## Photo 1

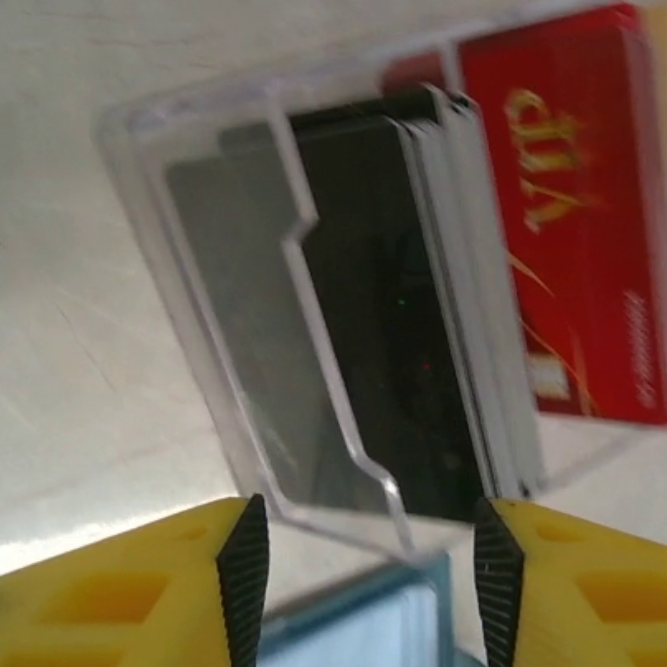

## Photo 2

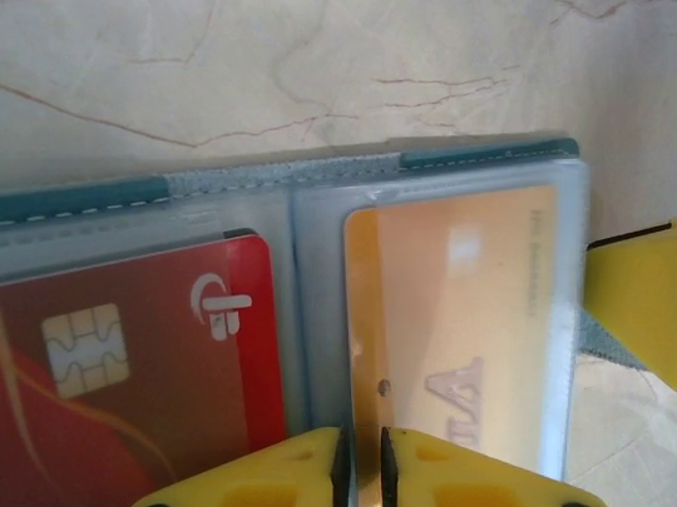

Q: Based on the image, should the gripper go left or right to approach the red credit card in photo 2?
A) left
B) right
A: A
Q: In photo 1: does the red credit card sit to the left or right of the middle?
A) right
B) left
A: A
